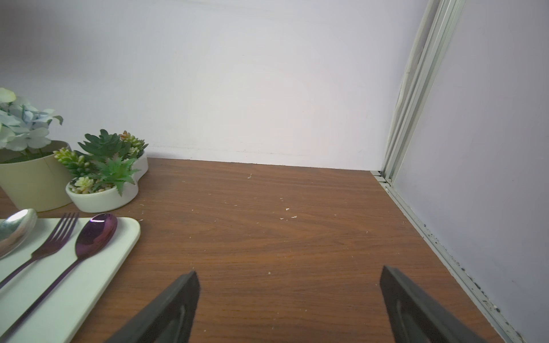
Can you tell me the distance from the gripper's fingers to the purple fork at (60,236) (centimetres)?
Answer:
Distance is 33.5 cm.
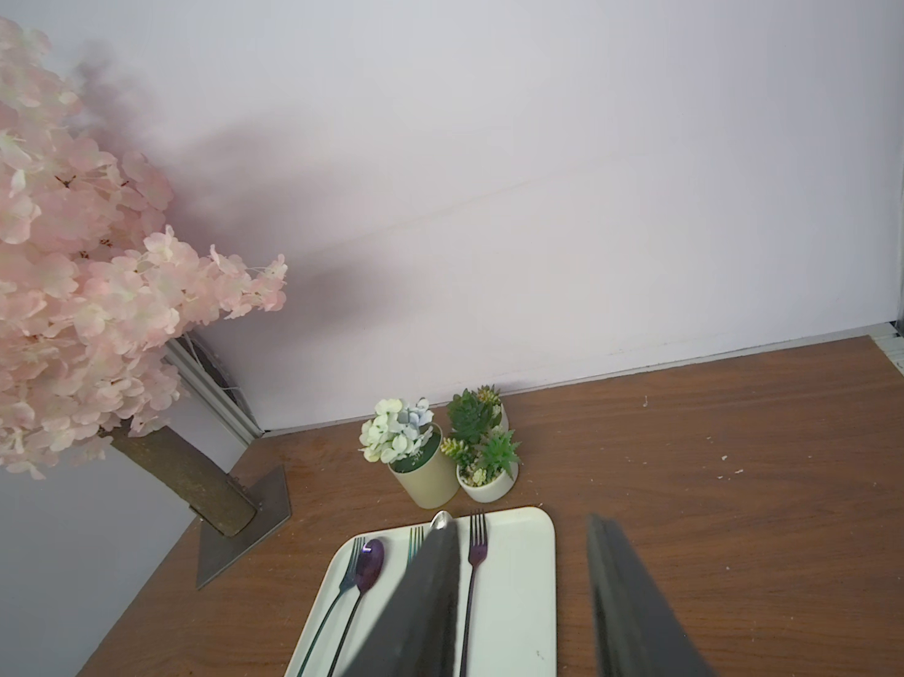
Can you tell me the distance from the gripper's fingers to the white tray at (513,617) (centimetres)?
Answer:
Distance is 41.2 cm.
